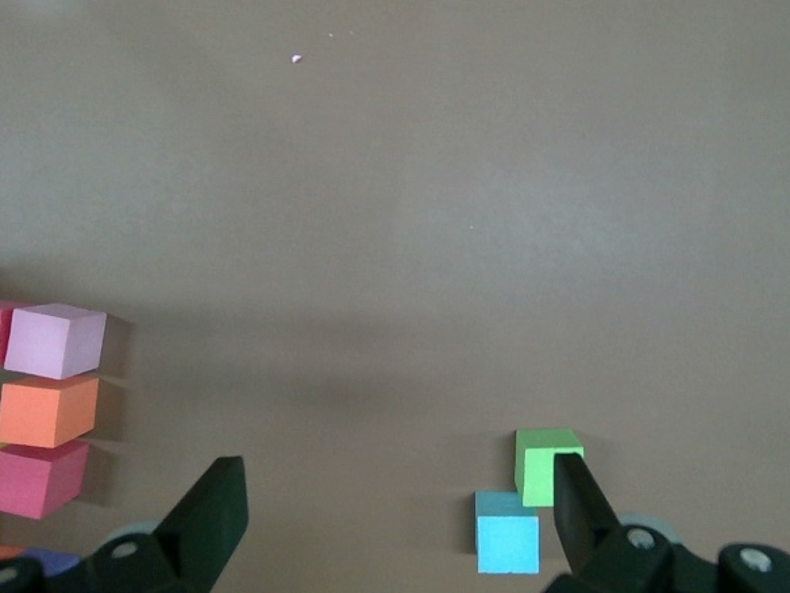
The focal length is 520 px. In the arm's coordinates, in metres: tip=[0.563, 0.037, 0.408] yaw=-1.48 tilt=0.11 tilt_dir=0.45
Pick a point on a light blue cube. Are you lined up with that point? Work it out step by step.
Light blue cube: at (508, 526)
Where the gripper would land: (437, 320)
Error right in the picture ≈ 0.071 m
Error up in the picture ≈ -0.202 m
Picture right, in the arm's axes = (cos(yaw), sin(yaw)) = (cos(-1.48), sin(-1.48)) = (0.091, -0.996)
Picture up, in the arm's axes = (-sin(yaw), cos(yaw)) = (0.996, 0.091)
Move = error right × picture right + error up × picture up = 0.071 × (0.091, -0.996) + (-0.202) × (0.996, 0.091) = (-0.195, -0.089) m
Target = tip + move = (0.563, 0.037) + (-0.195, -0.089) = (0.368, -0.052) m
Length of the move = √((-0.195)² + (-0.089)²) = 0.214 m
Lined up (within 0.02 m)? 0.214 ≥ 0.02, so no
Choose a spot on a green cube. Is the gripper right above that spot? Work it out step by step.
Green cube: at (538, 445)
Where the gripper would land: (437, 320)
Error right in the picture ≈ 0.102 m
Error up in the picture ≈ -0.123 m
Picture right, in the arm's axes = (cos(yaw), sin(yaw)) = (cos(-1.48), sin(-1.48)) = (0.091, -0.996)
Picture up, in the arm's axes = (-sin(yaw), cos(yaw)) = (0.996, 0.091)
Move = error right × picture right + error up × picture up = 0.102 × (0.091, -0.996) + (-0.123) × (0.996, 0.091) = (-0.113, -0.113) m
Target = tip + move = (0.563, 0.037) + (-0.113, -0.113) = (0.450, -0.076) m
Length of the move = √((-0.113)² + (-0.113)²) = 0.160 m
Lined up (within 0.02 m)? 0.160 ≥ 0.02, so no
